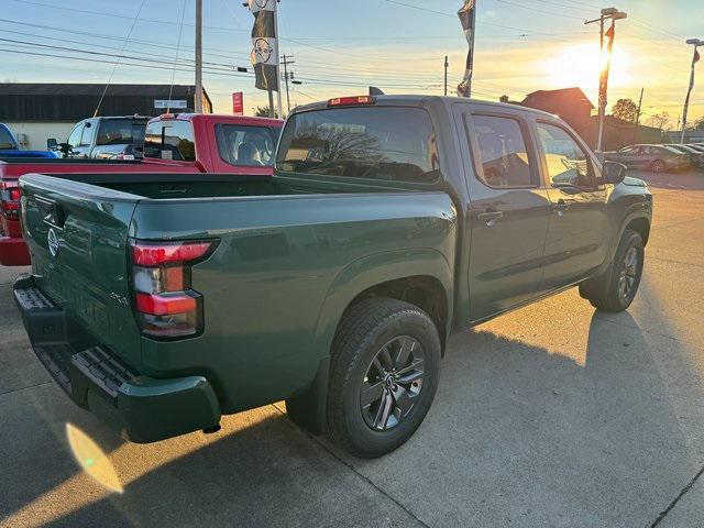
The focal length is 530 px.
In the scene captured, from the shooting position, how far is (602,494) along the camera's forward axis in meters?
2.60

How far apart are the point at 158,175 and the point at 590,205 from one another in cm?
334

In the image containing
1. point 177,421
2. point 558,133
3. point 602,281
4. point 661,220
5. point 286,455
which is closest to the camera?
point 177,421

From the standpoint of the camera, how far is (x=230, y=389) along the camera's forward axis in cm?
218

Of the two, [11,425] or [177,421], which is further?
[11,425]

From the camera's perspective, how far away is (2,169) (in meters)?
4.59

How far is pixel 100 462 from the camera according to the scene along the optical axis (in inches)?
109

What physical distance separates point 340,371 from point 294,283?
1.98 ft

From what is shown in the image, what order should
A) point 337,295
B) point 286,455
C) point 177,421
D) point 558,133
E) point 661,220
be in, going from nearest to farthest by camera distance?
point 177,421, point 337,295, point 286,455, point 558,133, point 661,220

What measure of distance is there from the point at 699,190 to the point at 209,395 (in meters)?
22.3

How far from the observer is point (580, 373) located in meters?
3.93

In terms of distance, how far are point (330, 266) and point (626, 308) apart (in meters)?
4.19

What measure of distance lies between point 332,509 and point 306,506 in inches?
4.9

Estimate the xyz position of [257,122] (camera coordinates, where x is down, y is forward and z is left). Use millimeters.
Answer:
(-1748, 6578, 1163)

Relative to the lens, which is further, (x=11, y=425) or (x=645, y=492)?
(x=11, y=425)

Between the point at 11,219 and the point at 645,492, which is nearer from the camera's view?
the point at 645,492

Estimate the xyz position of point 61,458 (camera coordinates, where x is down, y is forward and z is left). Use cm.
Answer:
(102, 280, 153)

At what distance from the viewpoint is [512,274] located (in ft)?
11.9

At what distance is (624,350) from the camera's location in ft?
14.3

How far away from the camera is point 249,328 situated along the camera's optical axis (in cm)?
213

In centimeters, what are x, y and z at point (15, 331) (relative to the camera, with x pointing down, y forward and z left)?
(58, 453, 286)

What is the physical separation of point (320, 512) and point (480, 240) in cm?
179

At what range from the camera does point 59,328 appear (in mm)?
2656
